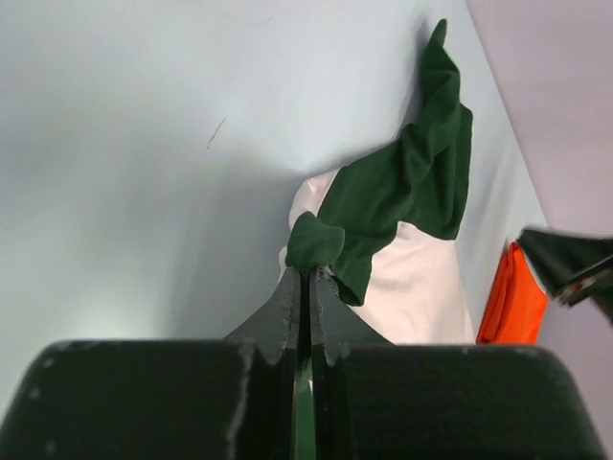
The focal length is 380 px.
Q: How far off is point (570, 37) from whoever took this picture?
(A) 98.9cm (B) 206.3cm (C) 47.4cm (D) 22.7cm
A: (C)
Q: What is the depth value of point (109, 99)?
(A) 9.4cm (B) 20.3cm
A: (B)
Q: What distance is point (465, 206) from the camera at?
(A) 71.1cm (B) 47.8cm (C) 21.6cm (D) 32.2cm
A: (B)
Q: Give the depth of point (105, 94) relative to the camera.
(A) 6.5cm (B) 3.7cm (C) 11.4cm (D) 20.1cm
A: (D)
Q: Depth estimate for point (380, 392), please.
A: 3.2cm
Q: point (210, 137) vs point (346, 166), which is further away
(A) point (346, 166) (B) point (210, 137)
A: (A)
